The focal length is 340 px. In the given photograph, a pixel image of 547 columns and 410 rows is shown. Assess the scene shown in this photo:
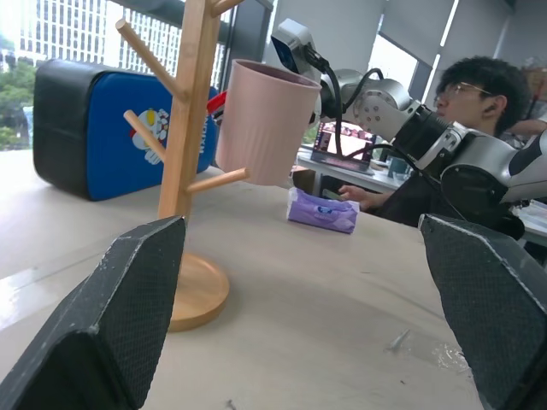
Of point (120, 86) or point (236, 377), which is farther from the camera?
point (120, 86)

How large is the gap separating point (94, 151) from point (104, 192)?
0.069 metres

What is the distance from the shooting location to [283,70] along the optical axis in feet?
1.115

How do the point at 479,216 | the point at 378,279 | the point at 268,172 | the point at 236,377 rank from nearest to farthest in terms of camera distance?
the point at 236,377, the point at 268,172, the point at 479,216, the point at 378,279

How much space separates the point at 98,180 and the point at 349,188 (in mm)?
823

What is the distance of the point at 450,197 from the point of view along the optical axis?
1.300 ft

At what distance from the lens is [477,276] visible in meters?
0.075

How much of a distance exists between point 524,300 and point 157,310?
0.075 meters

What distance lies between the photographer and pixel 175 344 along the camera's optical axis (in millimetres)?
265

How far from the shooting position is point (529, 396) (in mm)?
62

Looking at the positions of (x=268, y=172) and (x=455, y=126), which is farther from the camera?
(x=455, y=126)

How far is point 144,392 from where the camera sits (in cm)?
7.1

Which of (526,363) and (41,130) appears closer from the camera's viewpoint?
(526,363)

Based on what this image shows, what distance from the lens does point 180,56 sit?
25.1 cm

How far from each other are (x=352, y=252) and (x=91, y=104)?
417 millimetres

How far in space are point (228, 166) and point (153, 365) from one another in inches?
10.55

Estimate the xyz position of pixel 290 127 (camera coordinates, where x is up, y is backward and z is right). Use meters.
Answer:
(0.072, -0.311, 0.015)

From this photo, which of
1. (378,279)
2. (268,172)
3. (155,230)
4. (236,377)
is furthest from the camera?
(378,279)

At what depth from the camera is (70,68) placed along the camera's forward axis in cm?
41.3

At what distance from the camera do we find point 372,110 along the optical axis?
1.380 feet

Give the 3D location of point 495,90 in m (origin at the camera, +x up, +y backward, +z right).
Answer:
(0.309, -0.887, 0.588)

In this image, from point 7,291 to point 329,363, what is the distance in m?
0.274

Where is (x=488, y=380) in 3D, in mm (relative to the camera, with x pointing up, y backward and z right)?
(-37, -70, 45)
